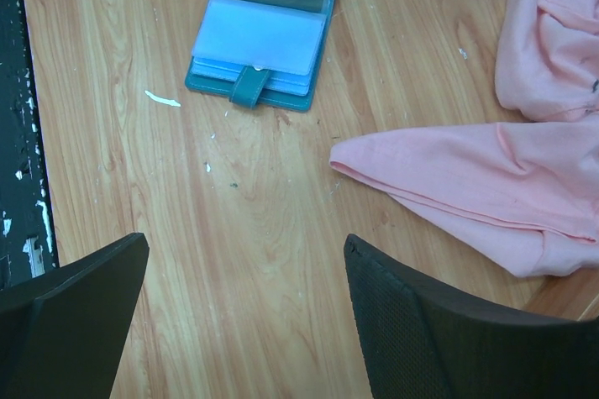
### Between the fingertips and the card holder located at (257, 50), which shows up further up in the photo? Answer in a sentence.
In the photo, the card holder located at (257, 50) appears further up.

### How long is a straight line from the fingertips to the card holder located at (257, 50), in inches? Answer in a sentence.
The separation between the fingertips and the card holder located at (257, 50) measures 7.2 in.

